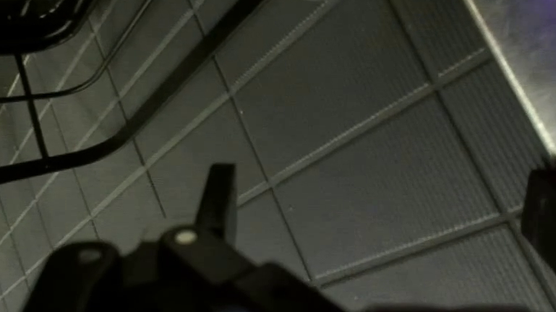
which one closer to camera, the metal plate at x=552, y=36 or the surface at x=6, y=118? Format: JSON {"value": "metal plate at x=552, y=36"}
Say the depth of the surface at x=468, y=28. I need it in m. Format: JSON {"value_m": 0.165}
Straight-line distance, the metal plate at x=552, y=36 to the surface at x=6, y=118? I need it in m. Format: JSON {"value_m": 0.485}
Tell me the distance from the viewpoint to the surface at x=148, y=24. I need it in m. Format: JSON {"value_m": 0.298}
The surface at x=368, y=143 is how far from the camera? I need it in m. Format: JSON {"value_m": 0.204}
